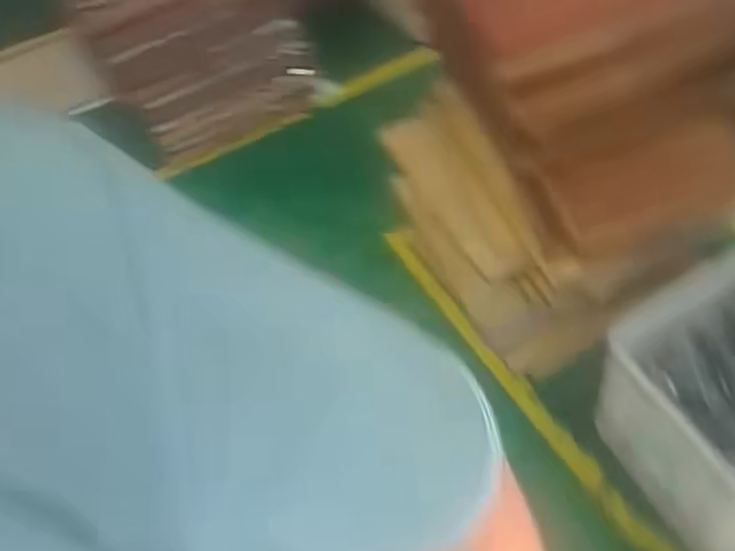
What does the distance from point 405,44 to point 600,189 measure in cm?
99.5

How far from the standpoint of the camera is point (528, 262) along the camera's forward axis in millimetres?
1070

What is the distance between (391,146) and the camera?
1213mm

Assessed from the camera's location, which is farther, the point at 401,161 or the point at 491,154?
the point at 401,161

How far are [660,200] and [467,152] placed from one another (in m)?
0.326

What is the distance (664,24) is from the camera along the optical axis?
3.097ft

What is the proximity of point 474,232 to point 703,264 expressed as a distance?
0.394m

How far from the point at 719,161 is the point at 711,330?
29.5 centimetres

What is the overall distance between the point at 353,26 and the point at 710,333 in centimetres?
116.0

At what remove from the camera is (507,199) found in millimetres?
1042

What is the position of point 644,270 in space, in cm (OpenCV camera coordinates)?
(47.0, -1.0, 106.1)

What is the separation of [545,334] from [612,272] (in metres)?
0.178

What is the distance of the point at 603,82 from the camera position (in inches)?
36.19

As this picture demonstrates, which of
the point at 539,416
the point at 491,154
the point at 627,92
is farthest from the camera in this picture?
the point at 539,416

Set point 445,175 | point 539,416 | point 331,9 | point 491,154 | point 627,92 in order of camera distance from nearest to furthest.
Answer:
point 627,92 → point 491,154 → point 445,175 → point 539,416 → point 331,9

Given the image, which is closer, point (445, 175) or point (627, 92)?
point (627, 92)

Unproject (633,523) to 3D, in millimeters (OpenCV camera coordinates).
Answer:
(462, 426, 1115)

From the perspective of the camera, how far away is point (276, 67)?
1.774m

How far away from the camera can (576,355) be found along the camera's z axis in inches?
45.87

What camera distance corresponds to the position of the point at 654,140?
0.959 metres

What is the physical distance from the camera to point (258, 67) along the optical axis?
1.779 meters

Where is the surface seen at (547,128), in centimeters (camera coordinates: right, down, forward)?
(26.8, -22.1, 93.7)

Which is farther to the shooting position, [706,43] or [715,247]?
[715,247]
